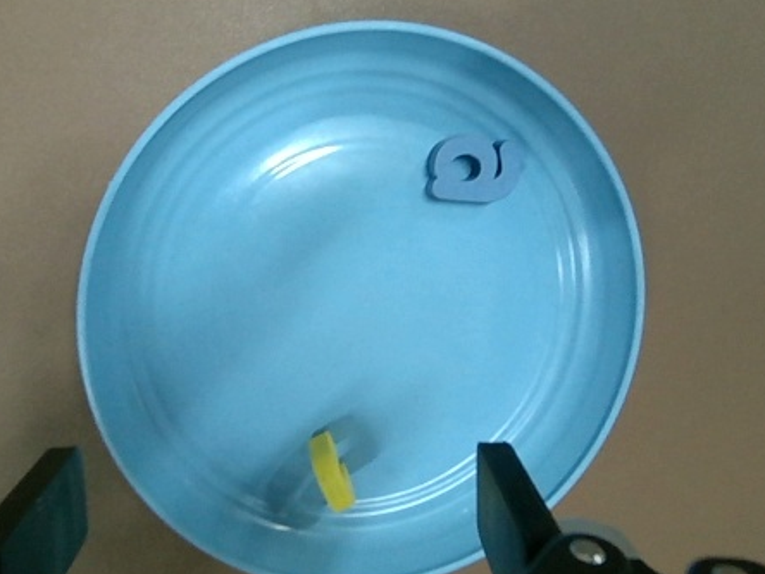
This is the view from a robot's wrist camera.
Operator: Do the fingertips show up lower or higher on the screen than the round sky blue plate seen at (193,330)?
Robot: Lower
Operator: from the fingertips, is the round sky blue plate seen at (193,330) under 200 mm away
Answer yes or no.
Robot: Yes
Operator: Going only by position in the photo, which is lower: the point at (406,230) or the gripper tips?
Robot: The gripper tips
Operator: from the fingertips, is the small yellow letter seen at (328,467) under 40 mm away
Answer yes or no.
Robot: No
